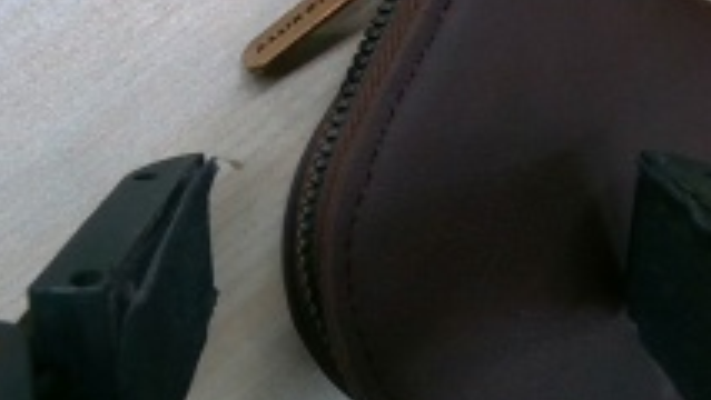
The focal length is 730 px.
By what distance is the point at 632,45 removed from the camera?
0.111m

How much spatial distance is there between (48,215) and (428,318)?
6.0 centimetres

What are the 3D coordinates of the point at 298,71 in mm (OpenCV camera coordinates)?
(-9, -22, 121)

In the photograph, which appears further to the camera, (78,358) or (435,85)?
(435,85)

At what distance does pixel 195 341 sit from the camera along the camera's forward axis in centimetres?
9.0

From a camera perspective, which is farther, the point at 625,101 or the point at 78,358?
the point at 625,101

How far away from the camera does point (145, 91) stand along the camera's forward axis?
0.115 meters

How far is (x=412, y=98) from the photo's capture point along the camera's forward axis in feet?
0.341

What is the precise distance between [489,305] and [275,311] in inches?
1.41

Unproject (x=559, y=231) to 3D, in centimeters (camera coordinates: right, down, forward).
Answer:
(3.0, 0.5, 10.6)

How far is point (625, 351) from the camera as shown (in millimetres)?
105

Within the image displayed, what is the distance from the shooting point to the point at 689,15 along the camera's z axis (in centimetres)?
11.3

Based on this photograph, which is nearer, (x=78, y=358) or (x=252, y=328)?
(x=78, y=358)

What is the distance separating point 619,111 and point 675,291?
0.122 ft

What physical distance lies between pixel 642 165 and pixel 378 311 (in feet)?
0.132

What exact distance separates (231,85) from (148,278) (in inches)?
2.08

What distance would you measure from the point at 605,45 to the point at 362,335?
58mm

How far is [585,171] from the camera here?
110 millimetres

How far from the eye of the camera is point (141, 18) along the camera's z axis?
115 mm

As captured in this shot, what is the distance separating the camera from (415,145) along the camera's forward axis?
104 mm

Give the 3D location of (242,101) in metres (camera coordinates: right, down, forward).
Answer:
(-0.019, -0.016, 0.119)
